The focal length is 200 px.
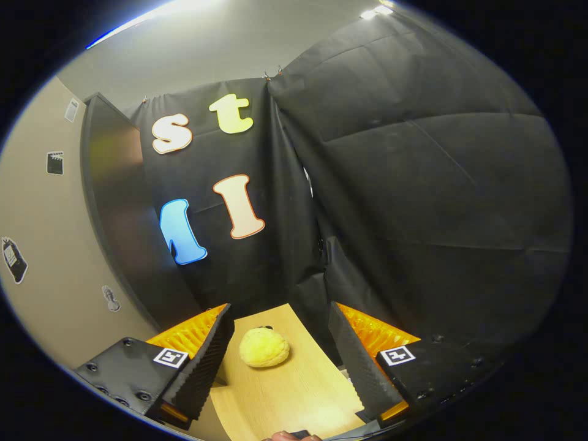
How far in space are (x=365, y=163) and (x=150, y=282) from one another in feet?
2.113

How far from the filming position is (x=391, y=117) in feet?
1.333

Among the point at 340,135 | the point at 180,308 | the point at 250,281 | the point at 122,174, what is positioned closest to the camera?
the point at 122,174

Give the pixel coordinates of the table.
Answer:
(291, 392)

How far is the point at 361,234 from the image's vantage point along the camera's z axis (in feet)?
2.036

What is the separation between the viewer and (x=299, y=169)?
805 millimetres

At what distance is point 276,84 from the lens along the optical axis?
28.95 inches

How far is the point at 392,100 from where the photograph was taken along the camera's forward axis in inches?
15.00

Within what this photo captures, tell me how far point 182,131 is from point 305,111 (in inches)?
21.16

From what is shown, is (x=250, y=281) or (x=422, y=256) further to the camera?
(x=250, y=281)

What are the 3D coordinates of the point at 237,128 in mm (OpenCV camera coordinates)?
(-253, -482, 780)

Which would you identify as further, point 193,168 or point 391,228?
point 193,168

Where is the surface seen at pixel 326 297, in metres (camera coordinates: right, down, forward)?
(0.157, 0.402, 0.832)

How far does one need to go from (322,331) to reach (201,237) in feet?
2.538

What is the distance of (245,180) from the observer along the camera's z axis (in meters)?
0.811

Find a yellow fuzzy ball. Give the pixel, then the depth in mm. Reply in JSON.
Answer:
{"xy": [264, 347], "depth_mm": 463}

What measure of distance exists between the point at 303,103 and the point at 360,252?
2.213ft

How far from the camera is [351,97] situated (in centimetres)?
46.7

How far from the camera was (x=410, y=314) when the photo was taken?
49.7 cm
